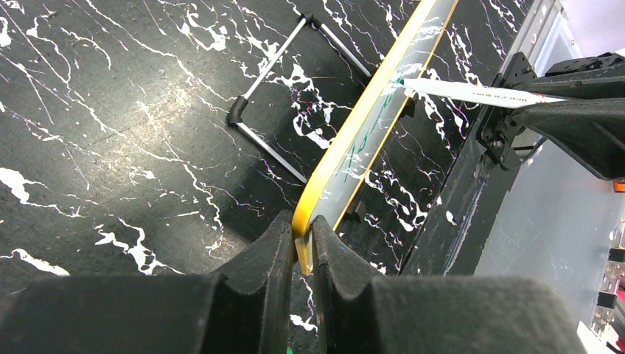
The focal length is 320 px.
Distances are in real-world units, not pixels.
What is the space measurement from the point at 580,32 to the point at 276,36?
2.217 ft

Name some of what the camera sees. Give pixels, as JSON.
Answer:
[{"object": "whiteboard", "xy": [366, 122]}]

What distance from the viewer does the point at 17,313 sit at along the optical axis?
32 millimetres

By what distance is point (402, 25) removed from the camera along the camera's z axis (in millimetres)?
406

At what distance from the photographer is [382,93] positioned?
0.132 meters

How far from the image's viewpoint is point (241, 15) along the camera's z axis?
0.987 ft

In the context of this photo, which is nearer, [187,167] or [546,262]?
[187,167]

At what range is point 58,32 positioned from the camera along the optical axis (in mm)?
232

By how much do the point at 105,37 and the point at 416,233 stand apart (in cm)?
37.8

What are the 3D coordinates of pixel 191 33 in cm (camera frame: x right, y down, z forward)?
(-10.1, -12.9, 27.8)

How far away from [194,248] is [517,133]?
50.7 centimetres

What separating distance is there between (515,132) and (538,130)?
1.192ft

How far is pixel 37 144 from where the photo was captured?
222mm

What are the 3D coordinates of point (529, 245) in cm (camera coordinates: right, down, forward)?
(37.0, 10.9, 52.4)

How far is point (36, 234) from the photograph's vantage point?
8.62 inches

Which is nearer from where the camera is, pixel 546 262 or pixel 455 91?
pixel 455 91

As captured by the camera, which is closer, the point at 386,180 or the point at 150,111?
the point at 150,111

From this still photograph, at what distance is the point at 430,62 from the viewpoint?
426 millimetres
